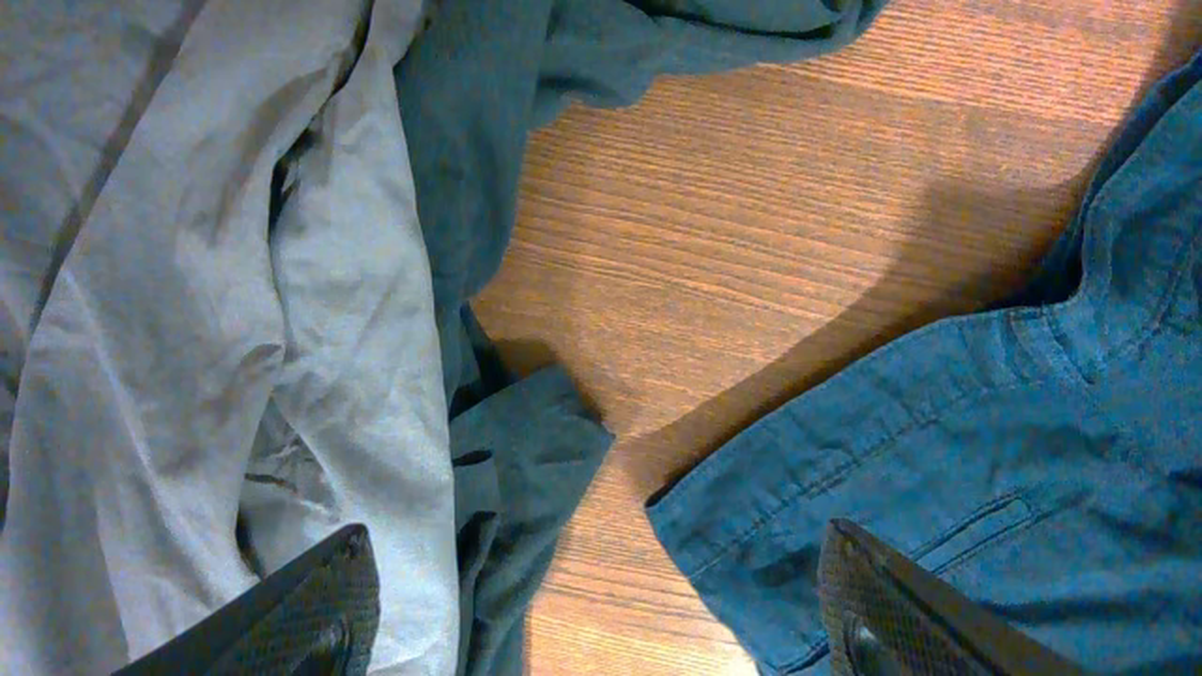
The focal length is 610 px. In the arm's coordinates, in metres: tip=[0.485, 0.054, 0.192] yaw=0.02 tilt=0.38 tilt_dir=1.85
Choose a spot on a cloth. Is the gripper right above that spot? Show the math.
Cloth: at (1000, 442)
Where the gripper would land: (643, 372)
Error right in the image ≈ 0.162 m
Error up in the image ≈ -0.028 m
Image right, in the arm's axes = (cos(yaw), sin(yaw)) = (cos(0.02), sin(0.02)) = (1.000, 0.020)
Image up, in the arm's axes = (-sin(yaw), cos(yaw)) = (-0.020, 1.000)
Move = error right × image right + error up × image up = 0.162 × (1.000, 0.020) + (-0.028) × (-0.020, 1.000) = (0.163, -0.025) m
Goal = tip + move = (0.485, 0.054) + (0.163, -0.025) = (0.648, 0.029) m
Distance to move = √(0.163² + (-0.025)²) = 0.165 m
Lined up (within 0.02 m)? 0.165 ≥ 0.02, so no
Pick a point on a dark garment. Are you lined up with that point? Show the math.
Dark garment: at (508, 57)
Where the gripper would land: (643, 372)
Error right in the image ≈ -0.047 m
Error up in the image ≈ 0.122 m
Image right, in the arm's axes = (cos(yaw), sin(yaw)) = (cos(0.02), sin(0.02)) = (1.000, 0.020)
Image up, in the arm's axes = (-sin(yaw), cos(yaw)) = (-0.020, 1.000)
Move = error right × image right + error up × image up = -0.047 × (1.000, 0.020) + 0.122 × (-0.020, 1.000) = (-0.049, 0.121) m
Goal = tip + move = (0.485, 0.054) + (-0.049, 0.121) = (0.436, 0.175) m
Distance to move = √((-0.049)² + 0.121²) = 0.131 m
Lined up (within 0.02 m)? 0.131 ≥ 0.02, so no
